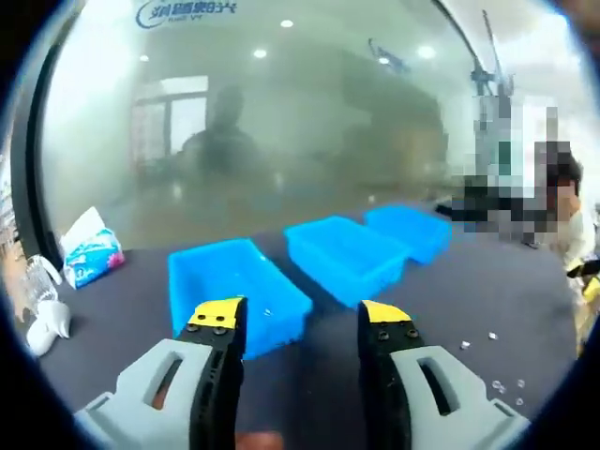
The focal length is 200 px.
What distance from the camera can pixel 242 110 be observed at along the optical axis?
0.340 metres

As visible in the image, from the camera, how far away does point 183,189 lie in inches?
13.11

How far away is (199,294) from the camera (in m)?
0.219

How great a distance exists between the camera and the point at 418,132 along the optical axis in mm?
638

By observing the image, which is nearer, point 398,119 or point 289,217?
point 289,217

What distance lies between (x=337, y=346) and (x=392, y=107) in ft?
2.149

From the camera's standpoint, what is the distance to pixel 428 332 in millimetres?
166

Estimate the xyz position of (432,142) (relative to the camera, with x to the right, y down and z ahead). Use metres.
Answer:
(0.562, -0.330, 0.713)

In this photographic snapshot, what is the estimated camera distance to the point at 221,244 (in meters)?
0.259

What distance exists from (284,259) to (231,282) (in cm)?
10.2

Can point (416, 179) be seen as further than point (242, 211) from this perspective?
Yes

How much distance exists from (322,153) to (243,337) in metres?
0.446

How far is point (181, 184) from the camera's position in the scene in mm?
328

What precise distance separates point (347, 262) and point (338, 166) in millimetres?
285

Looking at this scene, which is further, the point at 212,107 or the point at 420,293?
the point at 212,107

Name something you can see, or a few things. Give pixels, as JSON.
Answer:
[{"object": "tissue pack", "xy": [90, 258]}, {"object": "frosted glass wall", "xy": [281, 122]}]

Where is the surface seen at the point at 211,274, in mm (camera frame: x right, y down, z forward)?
(-136, 82, 254)

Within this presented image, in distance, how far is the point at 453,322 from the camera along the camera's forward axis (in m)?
0.169
